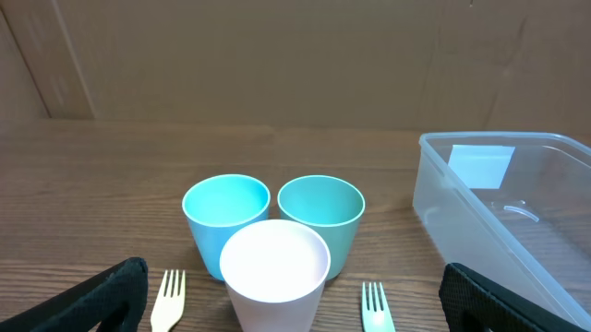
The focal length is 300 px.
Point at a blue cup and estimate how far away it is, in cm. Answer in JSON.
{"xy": [226, 201], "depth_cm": 30.2}
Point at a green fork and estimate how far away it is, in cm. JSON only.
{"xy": [376, 316], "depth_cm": 25.7}
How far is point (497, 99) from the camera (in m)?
0.581
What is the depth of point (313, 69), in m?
0.555
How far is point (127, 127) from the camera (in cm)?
59.5
